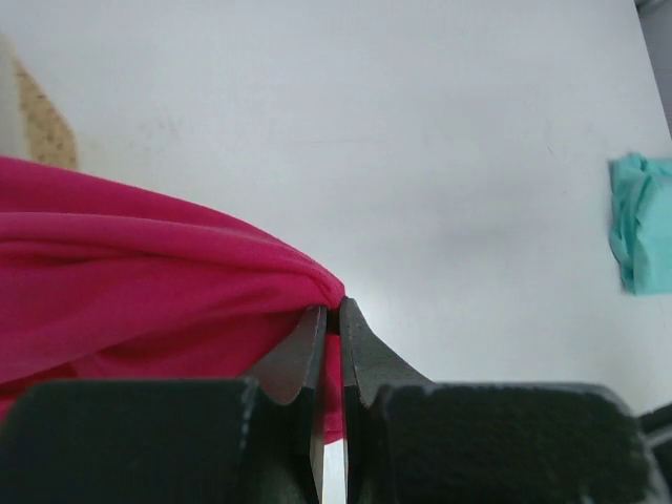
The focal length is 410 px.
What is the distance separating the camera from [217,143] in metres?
0.459

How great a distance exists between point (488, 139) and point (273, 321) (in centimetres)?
54.4

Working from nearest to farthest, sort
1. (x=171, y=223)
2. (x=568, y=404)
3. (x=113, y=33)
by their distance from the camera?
(x=568, y=404) → (x=171, y=223) → (x=113, y=33)

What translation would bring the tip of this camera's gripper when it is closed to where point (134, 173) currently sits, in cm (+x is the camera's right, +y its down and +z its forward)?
(-21.0, -10.5, 27.6)

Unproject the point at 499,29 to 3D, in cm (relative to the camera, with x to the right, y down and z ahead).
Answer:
(24.7, -35.1, 62.5)

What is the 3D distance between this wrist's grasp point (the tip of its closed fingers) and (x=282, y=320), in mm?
23

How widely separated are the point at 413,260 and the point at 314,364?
17.33 inches

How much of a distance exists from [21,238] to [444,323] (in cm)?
46.4

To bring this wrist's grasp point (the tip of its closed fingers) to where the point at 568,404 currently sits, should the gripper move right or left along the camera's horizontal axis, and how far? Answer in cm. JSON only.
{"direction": "right", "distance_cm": 1.9}

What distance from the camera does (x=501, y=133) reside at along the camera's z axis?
595 millimetres

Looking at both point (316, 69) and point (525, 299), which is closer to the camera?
point (316, 69)

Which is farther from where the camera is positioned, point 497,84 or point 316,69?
point 497,84

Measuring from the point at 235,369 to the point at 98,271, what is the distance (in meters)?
0.053

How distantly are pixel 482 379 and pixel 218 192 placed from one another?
15.53 inches

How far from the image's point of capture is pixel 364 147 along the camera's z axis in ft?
1.698

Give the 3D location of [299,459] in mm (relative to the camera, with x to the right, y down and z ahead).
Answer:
(-6, 29, 60)

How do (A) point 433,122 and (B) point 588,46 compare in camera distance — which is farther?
(B) point 588,46

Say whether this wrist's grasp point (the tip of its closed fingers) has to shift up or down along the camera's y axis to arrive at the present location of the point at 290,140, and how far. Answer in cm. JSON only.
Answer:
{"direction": "up", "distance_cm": 15.7}

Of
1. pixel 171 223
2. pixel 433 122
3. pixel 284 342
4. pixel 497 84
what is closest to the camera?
pixel 284 342

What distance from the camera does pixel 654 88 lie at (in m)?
0.727

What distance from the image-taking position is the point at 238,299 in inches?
5.00

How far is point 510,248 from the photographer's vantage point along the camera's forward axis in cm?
56.9

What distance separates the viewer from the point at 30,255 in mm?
124

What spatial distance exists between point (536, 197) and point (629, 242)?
0.550ft

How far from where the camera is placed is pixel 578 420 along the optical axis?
0.031 m

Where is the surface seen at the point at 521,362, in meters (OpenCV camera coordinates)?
(0.244, 0.139, 0.546)

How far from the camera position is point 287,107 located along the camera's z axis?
0.492 m
